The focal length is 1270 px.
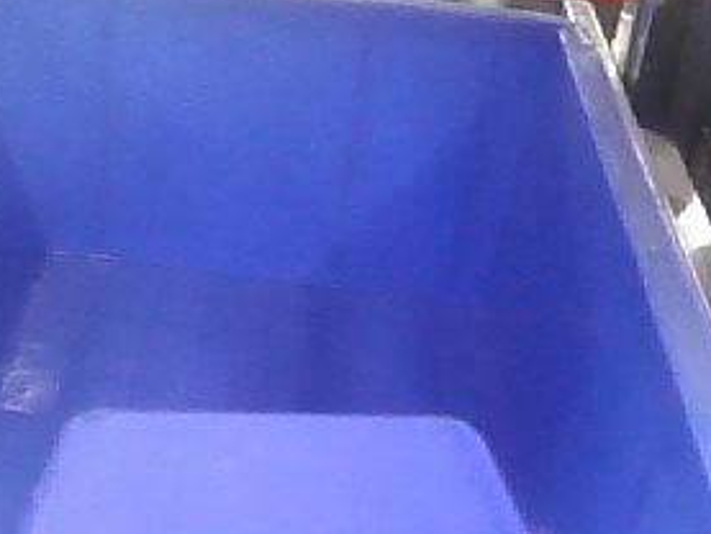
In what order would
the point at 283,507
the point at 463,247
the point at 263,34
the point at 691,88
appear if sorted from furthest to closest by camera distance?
the point at 691,88
the point at 463,247
the point at 263,34
the point at 283,507

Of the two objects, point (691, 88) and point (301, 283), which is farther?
point (691, 88)

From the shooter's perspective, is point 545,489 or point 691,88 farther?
point 691,88

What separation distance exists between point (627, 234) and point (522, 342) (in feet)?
0.52

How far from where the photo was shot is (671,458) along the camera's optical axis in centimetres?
38.8

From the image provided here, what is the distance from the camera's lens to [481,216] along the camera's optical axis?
0.71m

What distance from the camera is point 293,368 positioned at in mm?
654

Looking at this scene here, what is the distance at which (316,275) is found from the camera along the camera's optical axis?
0.73 meters

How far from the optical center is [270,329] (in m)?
0.68

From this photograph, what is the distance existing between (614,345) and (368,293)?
271 millimetres

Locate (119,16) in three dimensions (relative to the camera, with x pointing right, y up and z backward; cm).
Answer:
(-12.3, 13.0, -66.1)

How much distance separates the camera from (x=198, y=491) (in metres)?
0.10

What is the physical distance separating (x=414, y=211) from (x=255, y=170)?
0.09m

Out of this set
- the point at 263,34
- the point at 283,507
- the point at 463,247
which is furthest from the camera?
the point at 463,247

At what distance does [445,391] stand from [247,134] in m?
0.17

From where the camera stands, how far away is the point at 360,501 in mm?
95

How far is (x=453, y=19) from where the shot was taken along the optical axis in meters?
0.67

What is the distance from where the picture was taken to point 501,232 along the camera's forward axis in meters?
0.70

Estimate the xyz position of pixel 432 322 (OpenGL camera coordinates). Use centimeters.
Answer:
(4.2, -3.1, -70.7)

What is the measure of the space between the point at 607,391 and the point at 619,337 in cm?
2.1

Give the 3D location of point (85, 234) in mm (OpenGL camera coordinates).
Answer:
(-153, 18, -713)

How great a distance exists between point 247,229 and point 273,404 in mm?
128

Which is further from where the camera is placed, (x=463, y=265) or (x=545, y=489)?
(x=463, y=265)
